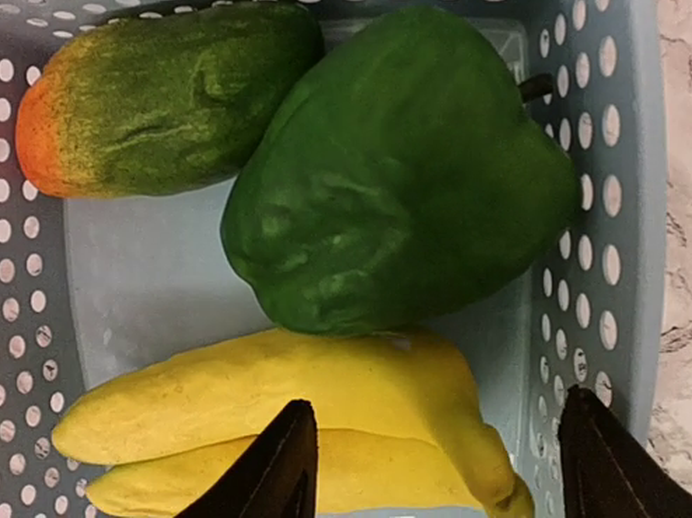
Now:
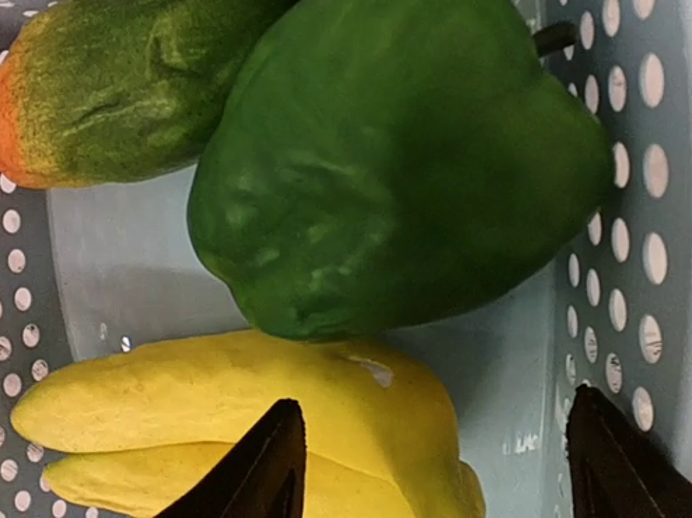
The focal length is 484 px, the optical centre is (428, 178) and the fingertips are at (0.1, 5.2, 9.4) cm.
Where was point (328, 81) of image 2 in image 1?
[359, 121]
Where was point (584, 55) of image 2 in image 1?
[560, 101]
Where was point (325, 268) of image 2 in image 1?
[347, 271]
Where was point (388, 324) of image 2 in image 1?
[397, 318]
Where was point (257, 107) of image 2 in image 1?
[296, 137]
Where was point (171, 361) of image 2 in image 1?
[206, 362]
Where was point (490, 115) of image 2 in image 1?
[486, 150]
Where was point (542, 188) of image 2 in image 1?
[525, 209]
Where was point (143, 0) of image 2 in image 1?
[188, 37]
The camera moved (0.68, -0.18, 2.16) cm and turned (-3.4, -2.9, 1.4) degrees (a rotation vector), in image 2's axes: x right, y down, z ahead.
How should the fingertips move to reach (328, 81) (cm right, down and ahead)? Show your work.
In image 1: (359, 121)
Lens distortion: small
Without the rotation = (359, 121) rotated by (3.4, 2.9, -1.4) degrees = (382, 93)
Parallax in x = 382 - 328 = 54 px
Pixels from centre = 382 - 428 = -46 px
Depth = (focal length * move right - pixels from centre * move ahead) / parallax = (484 * 0.68 - (-46) * 2.16) / 54 = (329.12 - (-99.36)) / 54 = 428.48 / 54 = 7.9 cm
Right of the camera = (x - centre x) * depth / focal length = (328 - 428) * 7.9 / 484 = -1.6 cm
Down from the camera = (y - centre y) * depth / focal length = (81 - 178) * 7.9 / 484 = -1.6 cm
From the fingertips = (right, down, depth) - fingertips = (-1.6, -1.6, 7.9) - (0.1, 5.2, 9.4) = (-1.7, -6.8, -1.5) cm
Is that point where the fingertips would close? no
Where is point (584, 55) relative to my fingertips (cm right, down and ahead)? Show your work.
In image 1: (560, 101)
Lens distortion: too large to triangulate
Depth ~ 10.6 cm
Right of the camera ~ 3.6 cm
Down from the camera ~ -2.9 cm
From the fingertips = (right, down, depth) - fingertips = (3.6, -2.9, 10.6) - (0.1, 5.2, 9.4) = (3.5, -8.1, 1.2) cm
Is that point where the fingertips would close? no
